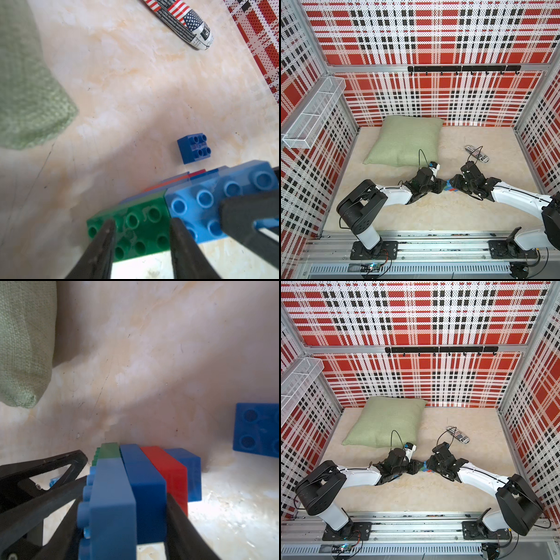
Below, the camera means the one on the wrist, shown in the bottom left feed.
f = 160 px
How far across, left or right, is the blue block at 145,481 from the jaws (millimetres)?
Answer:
Right: 11 mm.
